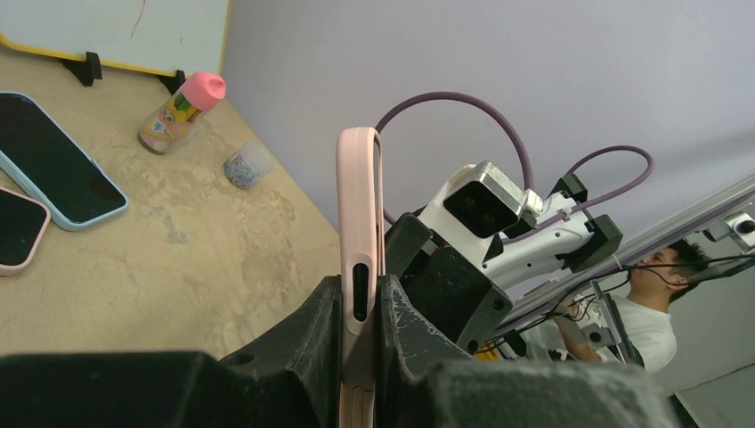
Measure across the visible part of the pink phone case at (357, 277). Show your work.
True size ≈ 1.2 cm
Edge pixels: (341, 277), (378, 277)
Size in pixels = 378 − 341 = 37 px
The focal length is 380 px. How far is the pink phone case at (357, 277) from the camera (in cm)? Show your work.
Depth = focal length × true size / size in pixels = 380 × 1.2 / 37 = 12.3 cm
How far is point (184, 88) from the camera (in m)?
0.458
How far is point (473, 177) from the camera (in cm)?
25.2
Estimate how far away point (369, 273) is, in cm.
12.0
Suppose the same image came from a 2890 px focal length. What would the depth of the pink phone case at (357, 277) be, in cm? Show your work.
Depth = focal length × true size / size in pixels = 2890 × 1.2 / 37 = 93.7 cm
